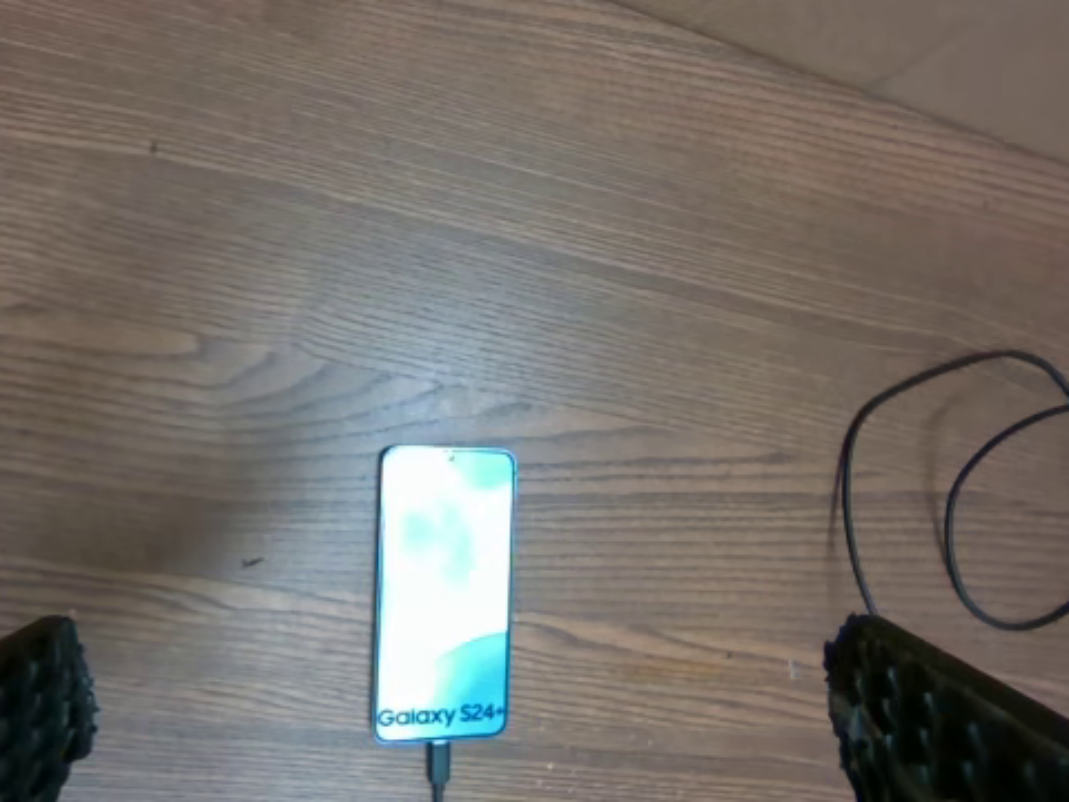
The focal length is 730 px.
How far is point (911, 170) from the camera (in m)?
0.499
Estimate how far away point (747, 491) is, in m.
0.454
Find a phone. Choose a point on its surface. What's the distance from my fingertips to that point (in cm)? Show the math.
Where the fingertips would meet: pixel (428, 658), depth ≈ 9.5 cm
Phone: pixel (453, 696), depth ≈ 38.9 cm
Ahead = object depth − fingertip depth = 38.9 − 9.5 = 29.4 cm
Right of the fingertips ≈ 1.0 cm
Down from the fingertips ≈ 12.5 cm
Total distance = √(ahead² + right² + down²) = √(29.4² + 1.0² + 12.5²) = 32.0 cm
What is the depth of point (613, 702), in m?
0.424
